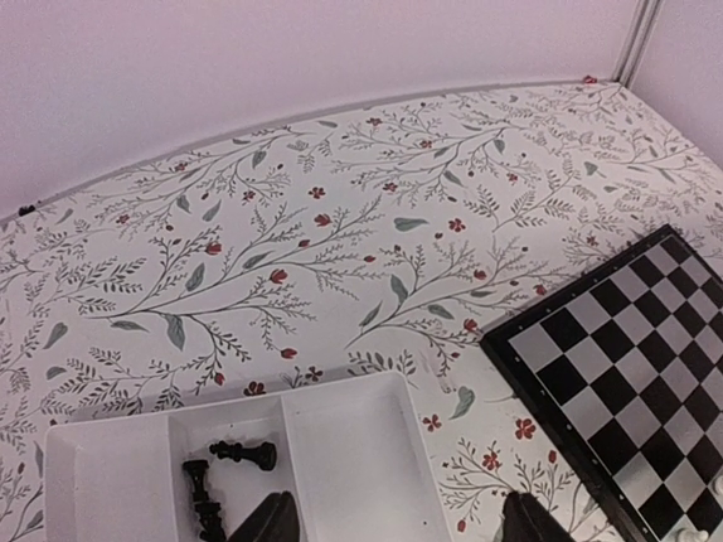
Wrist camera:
Shift needed to aim at the white pawn at 689,538, excluding any forward motion? In inches, please. -> right 8.0, down 6.3
How big is the sideways gap from the hand to the board at 645,368, and which way? In inches, please. -> right 7.8
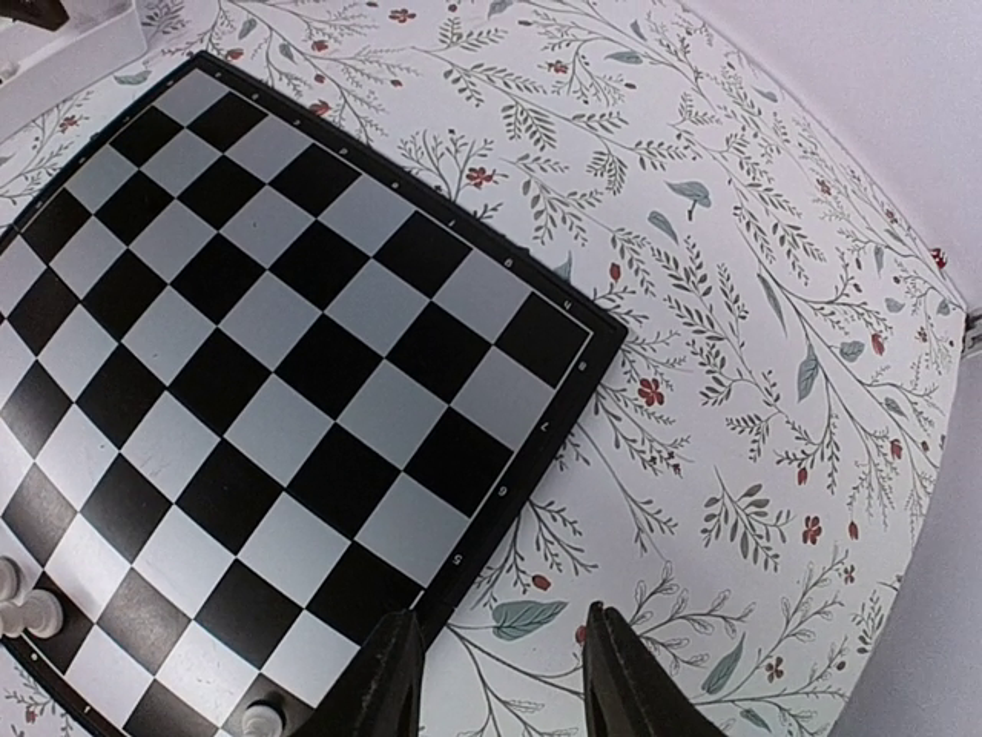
Shift needed to aim at the white pawn at 257,714, excluding any forward motion? In inches, please. -> left 3.5, down 3.7
How big is the sideways gap from the hand to the board at 295,387, and which way? In inches, please. -> left 3.0
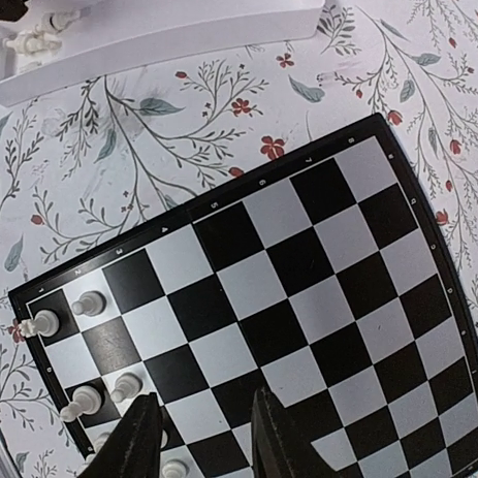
How big is the sideways gap from the hand to the white pawn at 128,384, and which way? In inches, please. -> left 1.8
